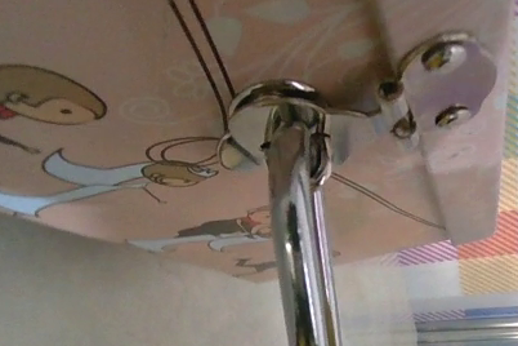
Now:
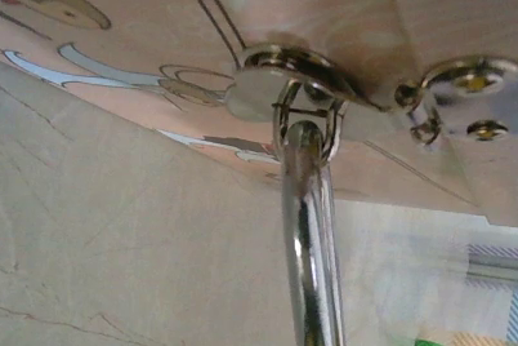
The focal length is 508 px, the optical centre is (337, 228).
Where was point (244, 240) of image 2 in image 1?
out of view
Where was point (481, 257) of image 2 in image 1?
[428, 324]
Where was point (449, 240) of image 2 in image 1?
[389, 317]
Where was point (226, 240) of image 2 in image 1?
out of view
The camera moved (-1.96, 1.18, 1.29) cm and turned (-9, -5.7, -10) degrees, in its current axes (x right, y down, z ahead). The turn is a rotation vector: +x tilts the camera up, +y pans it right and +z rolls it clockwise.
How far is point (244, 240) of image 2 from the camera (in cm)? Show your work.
Match in image 1: out of view, so can't triangulate
Depth by eye ≈ 16.0 cm
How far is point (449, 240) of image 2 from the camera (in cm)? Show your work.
Match in image 1: (389, 317)
Lens distortion: small
Corrected for the turn = (389, 317) rotated by (9, 5.7, 10) degrees = (430, 249)
Disparity in x = 430 − 449 = -19 px
Pixels from centre = 430 − 337 = 93 px
Depth = (focal length × move right − pixels from centre × move ahead) ÷ disparity = (508 × (-1.96) − 93 × 1.29) ÷ (-19) = (-995.68 − 119.97) ÷ (-19) = -1115.65 ÷ (-19) = 58.7 cm
